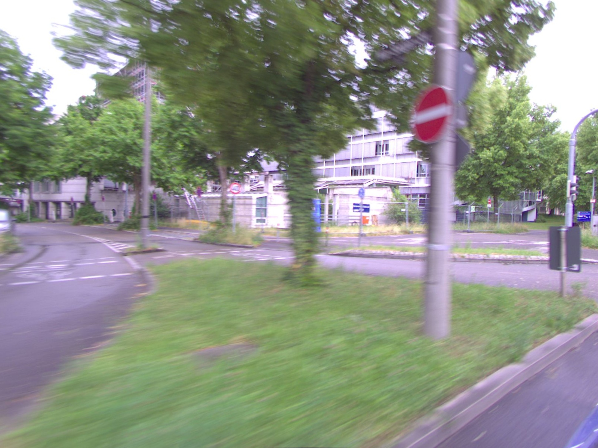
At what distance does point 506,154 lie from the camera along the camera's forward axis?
29.9 metres

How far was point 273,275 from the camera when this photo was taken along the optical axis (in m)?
7.15

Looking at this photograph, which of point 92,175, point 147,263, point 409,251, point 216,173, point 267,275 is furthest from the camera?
point 92,175

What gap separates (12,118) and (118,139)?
38.6 ft

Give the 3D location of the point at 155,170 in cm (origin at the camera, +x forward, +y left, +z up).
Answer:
(2800, 1067, 387)

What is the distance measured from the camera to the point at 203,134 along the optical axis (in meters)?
8.01

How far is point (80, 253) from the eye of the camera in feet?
47.5

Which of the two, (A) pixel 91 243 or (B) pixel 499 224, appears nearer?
(A) pixel 91 243

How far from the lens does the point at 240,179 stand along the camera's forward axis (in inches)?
811

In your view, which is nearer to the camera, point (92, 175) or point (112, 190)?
point (92, 175)

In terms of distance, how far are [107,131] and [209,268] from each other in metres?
25.5

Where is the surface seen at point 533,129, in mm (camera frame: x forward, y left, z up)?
(29322, -18969, 7370)

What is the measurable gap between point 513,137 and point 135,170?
30675 millimetres

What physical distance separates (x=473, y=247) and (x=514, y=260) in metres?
1.67

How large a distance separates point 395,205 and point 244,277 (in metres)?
30.2

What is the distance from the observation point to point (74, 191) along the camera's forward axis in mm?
48843

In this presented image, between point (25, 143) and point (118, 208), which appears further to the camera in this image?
point (118, 208)

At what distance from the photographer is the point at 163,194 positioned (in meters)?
42.9

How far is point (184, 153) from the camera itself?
2090cm

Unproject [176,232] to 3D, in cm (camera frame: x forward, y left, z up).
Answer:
(2676, 868, -57)

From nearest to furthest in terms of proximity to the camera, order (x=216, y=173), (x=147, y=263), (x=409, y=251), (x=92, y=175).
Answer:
(x=147, y=263) → (x=409, y=251) → (x=216, y=173) → (x=92, y=175)

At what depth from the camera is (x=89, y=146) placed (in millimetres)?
27638

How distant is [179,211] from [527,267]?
36.6 m
